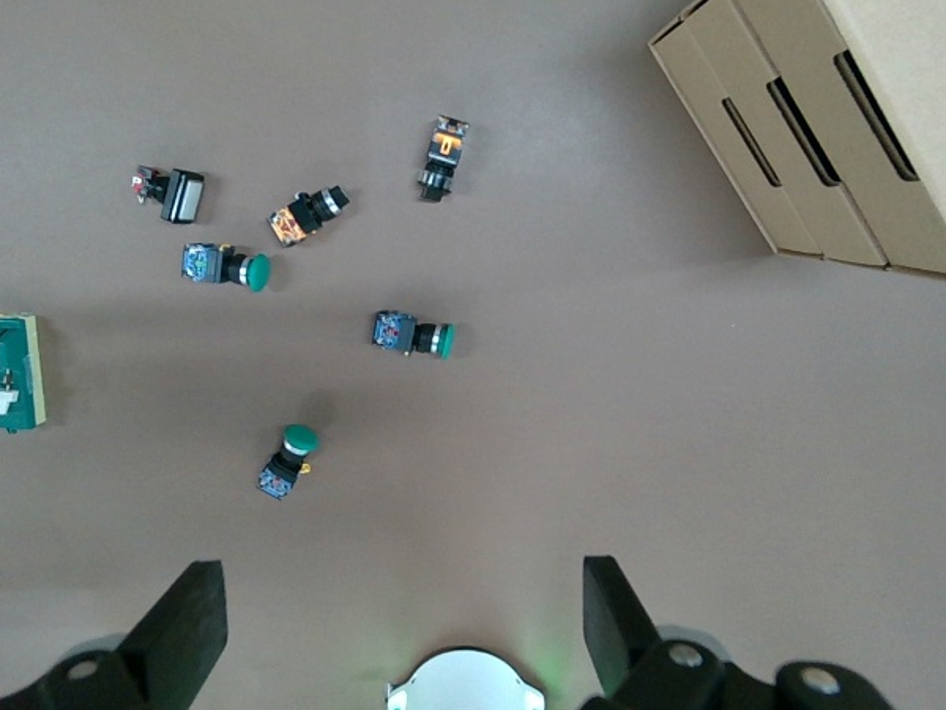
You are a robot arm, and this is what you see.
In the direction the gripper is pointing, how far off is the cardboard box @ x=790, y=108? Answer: 0.281 metres
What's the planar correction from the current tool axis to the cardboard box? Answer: right 0.255 metres, then up 0.195 metres
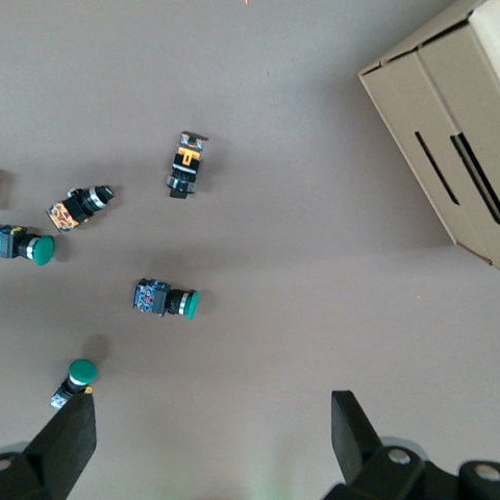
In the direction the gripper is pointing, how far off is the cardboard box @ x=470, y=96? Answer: 0.110 metres
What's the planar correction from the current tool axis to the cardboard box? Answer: right 0.160 metres, then up 0.148 metres
